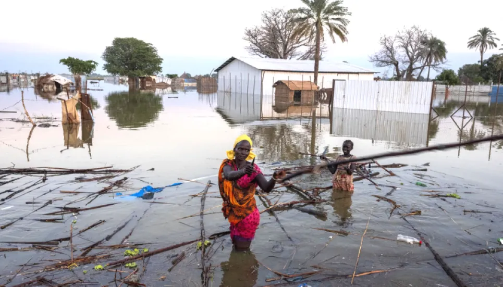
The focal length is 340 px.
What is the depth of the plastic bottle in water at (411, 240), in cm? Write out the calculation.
Opposite edges: (396, 236), (422, 243)
True span: about 32.3 cm
Span in pixels = sqrt((422 - 396)^2 + (243 - 236)^2) = 27 px
Distance = focal length * true span / span in pixels = 340 * 32.3 / 27 = 406.7 cm
